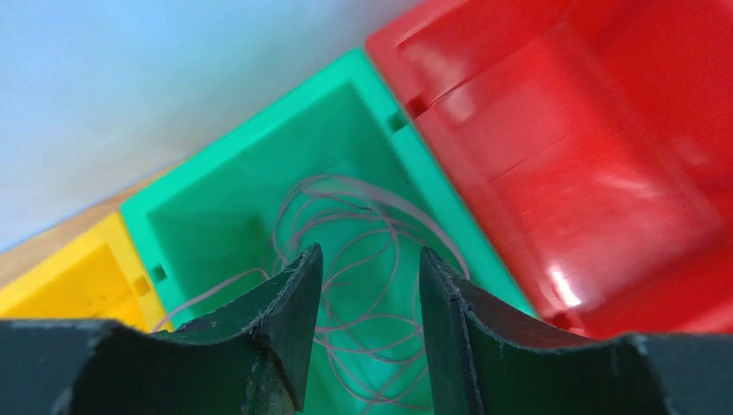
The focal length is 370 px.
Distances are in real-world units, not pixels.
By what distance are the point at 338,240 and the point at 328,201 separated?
24 mm

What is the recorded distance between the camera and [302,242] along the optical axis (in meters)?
0.220

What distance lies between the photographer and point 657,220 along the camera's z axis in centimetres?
19.0

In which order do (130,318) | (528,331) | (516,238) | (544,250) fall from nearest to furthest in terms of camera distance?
(528,331)
(516,238)
(544,250)
(130,318)

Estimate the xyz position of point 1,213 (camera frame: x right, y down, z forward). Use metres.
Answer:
(-0.217, 0.001, 0.216)

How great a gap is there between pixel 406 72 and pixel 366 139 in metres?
0.044

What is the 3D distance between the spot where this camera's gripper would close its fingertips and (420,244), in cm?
6.5

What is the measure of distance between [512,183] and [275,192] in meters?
0.131

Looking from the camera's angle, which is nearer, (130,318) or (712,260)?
(712,260)

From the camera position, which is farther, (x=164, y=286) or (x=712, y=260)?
(x=712, y=260)

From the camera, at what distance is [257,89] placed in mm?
207

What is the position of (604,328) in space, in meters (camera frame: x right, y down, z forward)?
(0.110, 0.056, 0.176)

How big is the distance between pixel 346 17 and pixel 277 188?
0.308ft

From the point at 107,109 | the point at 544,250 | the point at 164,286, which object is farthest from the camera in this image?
the point at 544,250

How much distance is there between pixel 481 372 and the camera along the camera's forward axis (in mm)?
65

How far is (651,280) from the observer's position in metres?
0.186

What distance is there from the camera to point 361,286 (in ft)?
0.694

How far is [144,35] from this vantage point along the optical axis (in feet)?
0.470

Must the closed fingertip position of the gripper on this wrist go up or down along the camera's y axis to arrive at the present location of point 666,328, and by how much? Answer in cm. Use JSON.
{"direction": "down", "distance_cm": 3.1}

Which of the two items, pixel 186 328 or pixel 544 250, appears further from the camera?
pixel 544 250

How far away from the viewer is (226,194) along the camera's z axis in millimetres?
178

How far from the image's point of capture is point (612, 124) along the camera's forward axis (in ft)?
0.642

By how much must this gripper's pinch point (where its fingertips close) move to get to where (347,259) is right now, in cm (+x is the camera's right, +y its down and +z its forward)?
(-1.3, 1.1, 6.5)

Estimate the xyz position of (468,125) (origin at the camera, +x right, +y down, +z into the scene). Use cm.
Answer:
(5.3, -4.8, 21.0)

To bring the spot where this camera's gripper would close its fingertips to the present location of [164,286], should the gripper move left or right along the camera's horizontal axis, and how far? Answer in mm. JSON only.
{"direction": "left", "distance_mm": 82}

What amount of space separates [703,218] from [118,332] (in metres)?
0.242

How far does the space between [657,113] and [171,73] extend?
0.225 m
